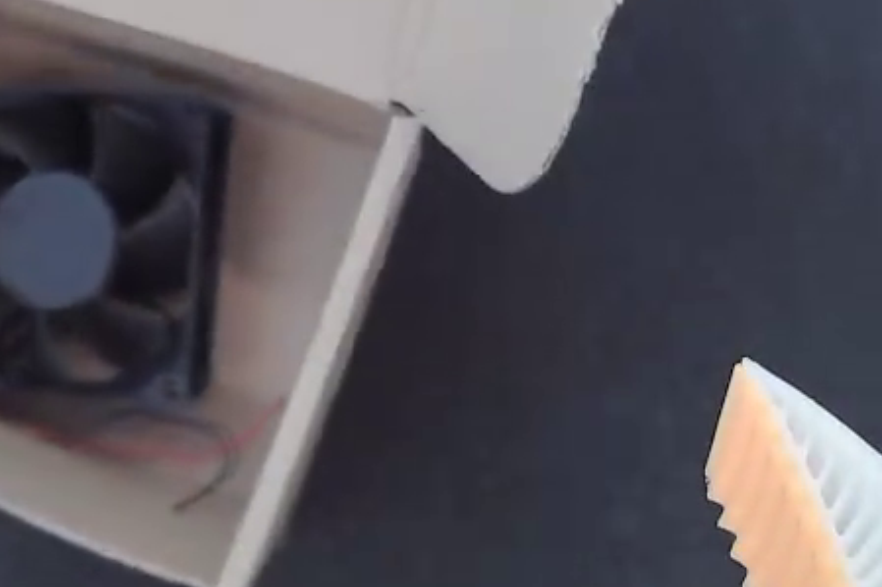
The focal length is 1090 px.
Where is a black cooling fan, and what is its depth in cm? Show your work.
Location: (63, 248)
Opposite edges: (60, 390), (78, 92)
Apparent size = √((78 - 60)² + (390 - 92)²) = 299 px
True size ≈ 9.3 cm
Distance = focal length × true size / apparent size = 1090 × 9.3 / 299 = 33.9 cm
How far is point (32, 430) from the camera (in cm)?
33.8
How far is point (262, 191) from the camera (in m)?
0.343
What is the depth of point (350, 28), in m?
0.243
